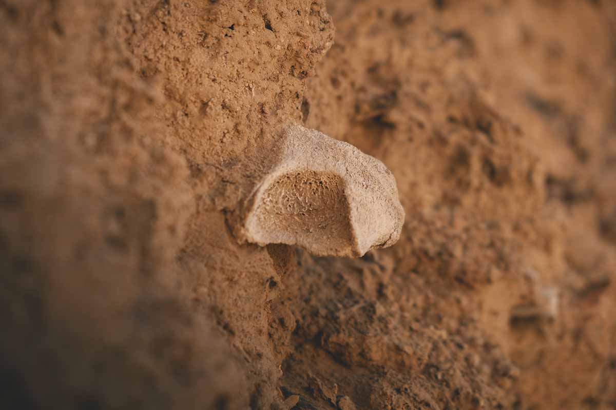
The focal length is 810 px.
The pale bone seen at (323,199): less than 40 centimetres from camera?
yes

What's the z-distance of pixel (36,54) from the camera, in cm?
20.0 centimetres

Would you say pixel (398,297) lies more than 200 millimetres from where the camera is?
yes

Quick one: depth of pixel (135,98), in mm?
218 millimetres

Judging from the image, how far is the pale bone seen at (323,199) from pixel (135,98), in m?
0.063 metres

